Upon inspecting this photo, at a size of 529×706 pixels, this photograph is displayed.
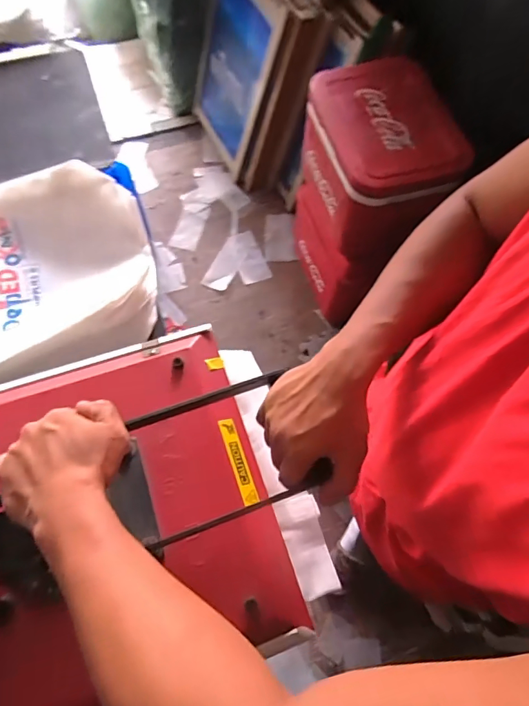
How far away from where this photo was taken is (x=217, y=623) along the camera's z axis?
28.1 cm

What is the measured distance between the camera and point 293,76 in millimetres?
1578

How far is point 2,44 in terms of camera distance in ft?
3.406

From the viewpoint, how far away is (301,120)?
1.771 meters

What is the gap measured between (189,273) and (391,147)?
926 mm

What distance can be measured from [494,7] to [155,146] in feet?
4.804

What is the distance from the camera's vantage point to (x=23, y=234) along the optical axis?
2.397 feet

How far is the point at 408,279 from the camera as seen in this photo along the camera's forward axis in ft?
1.361

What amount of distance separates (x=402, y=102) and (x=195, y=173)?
3.630 feet

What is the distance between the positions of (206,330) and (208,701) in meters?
0.415

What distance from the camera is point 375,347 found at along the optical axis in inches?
15.13

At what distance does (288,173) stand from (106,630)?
6.439 ft

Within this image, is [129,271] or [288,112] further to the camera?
[288,112]

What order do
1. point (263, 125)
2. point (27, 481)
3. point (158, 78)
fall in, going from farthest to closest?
point (158, 78)
point (263, 125)
point (27, 481)

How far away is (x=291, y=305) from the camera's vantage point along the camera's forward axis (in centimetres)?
172.6

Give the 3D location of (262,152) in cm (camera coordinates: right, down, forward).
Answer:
(-0.7, -85.2, 182.5)

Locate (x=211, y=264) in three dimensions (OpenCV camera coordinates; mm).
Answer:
(-222, -368, 1790)

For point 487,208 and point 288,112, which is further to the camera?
point 288,112

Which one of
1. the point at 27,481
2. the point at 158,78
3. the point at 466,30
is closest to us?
the point at 27,481

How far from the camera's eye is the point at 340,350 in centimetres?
38.8

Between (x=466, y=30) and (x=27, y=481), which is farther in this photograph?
(x=466, y=30)

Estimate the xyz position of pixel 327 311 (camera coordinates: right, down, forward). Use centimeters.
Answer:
(23.3, -15.4, 158.7)

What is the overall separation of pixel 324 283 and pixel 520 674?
1.418 meters
